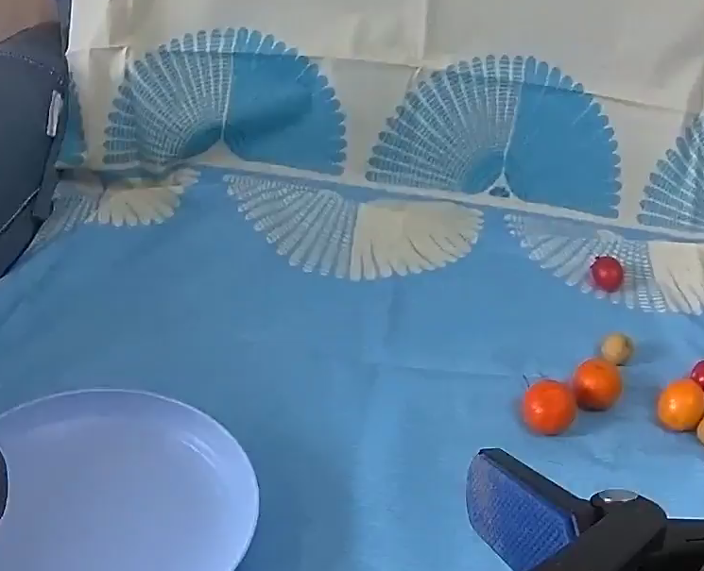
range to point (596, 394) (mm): 487
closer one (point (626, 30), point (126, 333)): point (126, 333)
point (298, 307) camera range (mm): 578
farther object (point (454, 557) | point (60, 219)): point (60, 219)
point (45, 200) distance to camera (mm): 699
